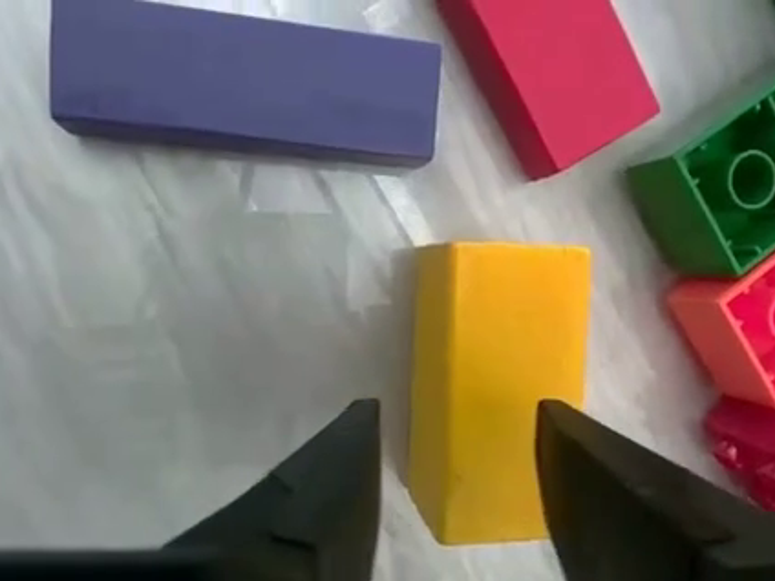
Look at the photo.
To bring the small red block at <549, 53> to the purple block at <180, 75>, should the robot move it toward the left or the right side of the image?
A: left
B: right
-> A
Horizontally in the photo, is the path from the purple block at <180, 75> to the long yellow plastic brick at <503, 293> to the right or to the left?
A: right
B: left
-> A
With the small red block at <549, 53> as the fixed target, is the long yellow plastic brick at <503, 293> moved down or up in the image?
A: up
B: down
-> A
